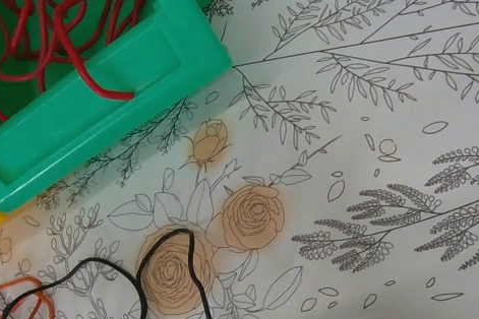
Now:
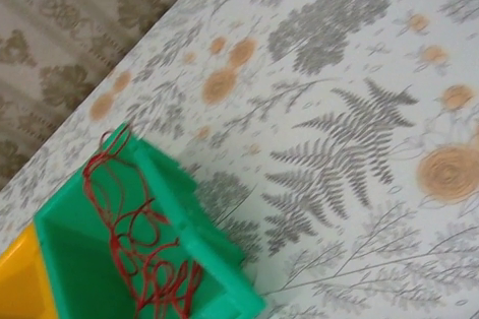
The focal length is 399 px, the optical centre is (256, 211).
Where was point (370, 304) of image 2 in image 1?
[418, 94]
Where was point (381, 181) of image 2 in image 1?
out of view
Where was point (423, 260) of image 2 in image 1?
out of view
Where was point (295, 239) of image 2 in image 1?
out of view
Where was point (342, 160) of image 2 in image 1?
out of view
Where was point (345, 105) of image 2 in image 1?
out of view
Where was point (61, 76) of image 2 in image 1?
out of view
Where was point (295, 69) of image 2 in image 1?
out of view
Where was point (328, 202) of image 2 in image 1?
out of view
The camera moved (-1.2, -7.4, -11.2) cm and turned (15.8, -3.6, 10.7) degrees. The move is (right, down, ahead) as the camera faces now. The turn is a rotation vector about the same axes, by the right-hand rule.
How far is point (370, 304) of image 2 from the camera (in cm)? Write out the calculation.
Same point in image 1: (418, 94)
Lens distortion: small
Without the rotation = (418, 94) rotated by (-15.8, 3.6, -10.7) degrees = (425, 176)
Disparity in y = 176 - 304 = -128 px
Pixels from centre = 176 - 211 = -35 px
Depth = (focal length * move down - pixels from centre * move ahead) / disparity = (399 * (-7.4) - (-35) * (-11.2)) / (-128) = (-2952.6 - 392) / (-128) = -3344.6 / (-128) = 26.1 cm
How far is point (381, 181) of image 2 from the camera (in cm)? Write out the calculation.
Same point in image 1: out of view, so can't triangulate
Depth ~ 28.0 cm
